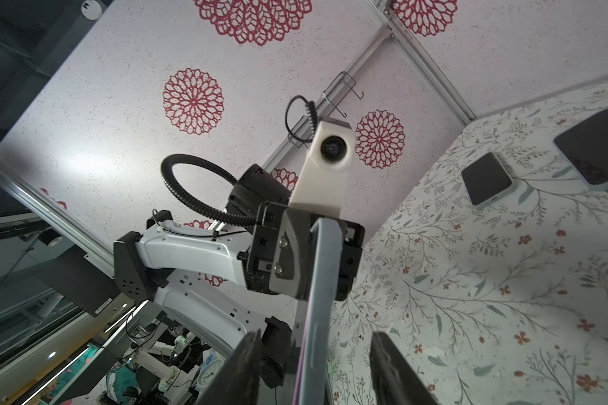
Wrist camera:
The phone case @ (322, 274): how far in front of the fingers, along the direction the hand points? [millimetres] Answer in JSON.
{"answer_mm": 27}
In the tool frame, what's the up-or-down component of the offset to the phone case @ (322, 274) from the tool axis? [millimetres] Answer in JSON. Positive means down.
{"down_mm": -10}
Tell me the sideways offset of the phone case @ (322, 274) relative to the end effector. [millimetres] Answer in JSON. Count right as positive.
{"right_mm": 4}
